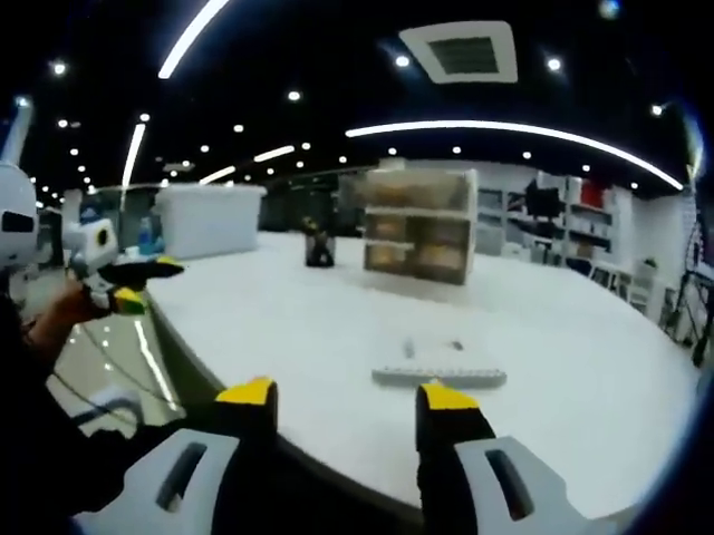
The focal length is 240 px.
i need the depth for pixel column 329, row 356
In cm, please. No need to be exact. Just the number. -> 21
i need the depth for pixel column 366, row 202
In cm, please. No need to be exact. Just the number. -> 39
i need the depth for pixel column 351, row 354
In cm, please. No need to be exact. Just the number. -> 21
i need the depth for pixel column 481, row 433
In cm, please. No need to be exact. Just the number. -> 6
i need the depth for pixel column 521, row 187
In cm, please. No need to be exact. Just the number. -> 391
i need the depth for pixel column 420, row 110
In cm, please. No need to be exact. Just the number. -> 303
